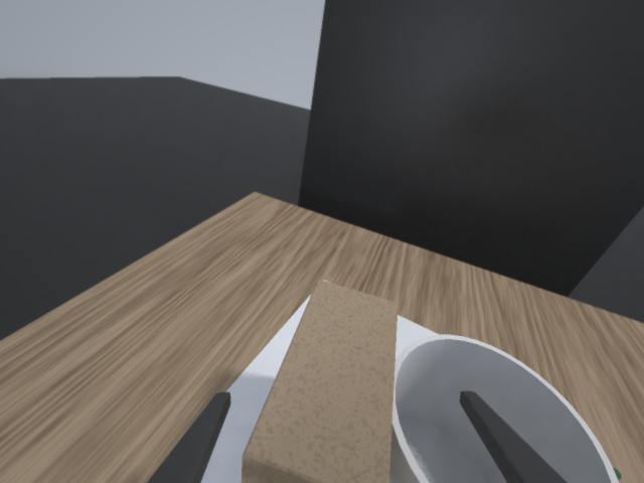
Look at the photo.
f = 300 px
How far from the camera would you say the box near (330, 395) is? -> 110 mm.
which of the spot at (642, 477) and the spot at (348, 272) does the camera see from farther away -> The spot at (348, 272).
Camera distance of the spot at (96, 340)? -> 219 mm.
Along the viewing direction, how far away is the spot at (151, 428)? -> 179 mm.
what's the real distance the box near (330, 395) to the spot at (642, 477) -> 255 mm.
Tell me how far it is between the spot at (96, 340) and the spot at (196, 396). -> 91 mm.
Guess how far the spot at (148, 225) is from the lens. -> 1403 mm.
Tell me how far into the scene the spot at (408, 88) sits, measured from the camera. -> 510 mm.
